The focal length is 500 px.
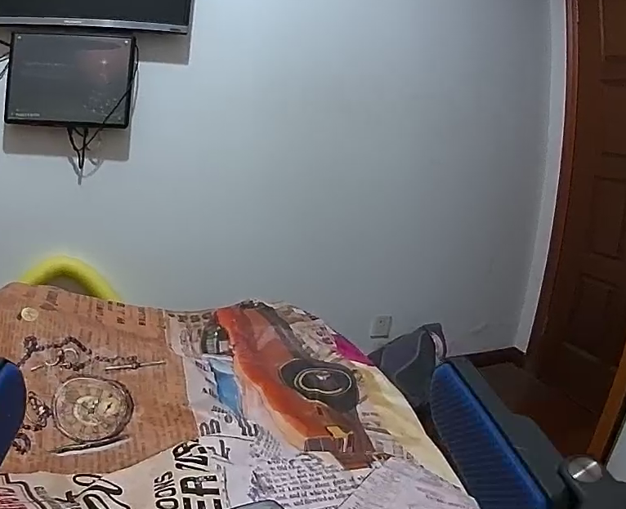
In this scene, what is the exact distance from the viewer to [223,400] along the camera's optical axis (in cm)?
79.6

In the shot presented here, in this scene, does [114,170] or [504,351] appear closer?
[114,170]

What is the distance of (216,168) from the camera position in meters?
1.609

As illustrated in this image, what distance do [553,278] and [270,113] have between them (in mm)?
1504

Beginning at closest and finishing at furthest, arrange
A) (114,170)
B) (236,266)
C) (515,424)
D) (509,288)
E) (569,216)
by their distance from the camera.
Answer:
(515,424), (114,170), (236,266), (569,216), (509,288)

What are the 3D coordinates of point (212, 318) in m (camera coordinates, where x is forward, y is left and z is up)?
(1.056, 0.213, -0.138)

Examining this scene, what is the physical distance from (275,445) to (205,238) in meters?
1.077

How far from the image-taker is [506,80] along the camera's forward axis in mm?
2007

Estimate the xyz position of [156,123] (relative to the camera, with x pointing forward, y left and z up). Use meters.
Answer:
(1.495, 0.489, 0.414)

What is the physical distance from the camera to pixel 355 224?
6.117ft

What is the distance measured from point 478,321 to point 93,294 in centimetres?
167.9

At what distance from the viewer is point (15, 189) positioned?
1360 millimetres

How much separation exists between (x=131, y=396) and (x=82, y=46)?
1081mm

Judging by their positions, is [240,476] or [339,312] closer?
[240,476]

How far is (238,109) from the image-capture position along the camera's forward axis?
158.9 centimetres

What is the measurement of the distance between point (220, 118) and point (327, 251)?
616 mm

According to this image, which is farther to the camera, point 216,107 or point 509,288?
point 509,288

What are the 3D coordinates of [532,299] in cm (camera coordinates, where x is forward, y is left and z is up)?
(230.6, -108.7, -22.9)

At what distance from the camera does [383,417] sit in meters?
0.876

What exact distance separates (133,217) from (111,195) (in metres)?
0.102

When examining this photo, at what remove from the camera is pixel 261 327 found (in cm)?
102.8

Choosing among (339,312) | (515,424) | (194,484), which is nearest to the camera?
(515,424)

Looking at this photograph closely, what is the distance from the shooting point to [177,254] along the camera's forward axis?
1.628 metres
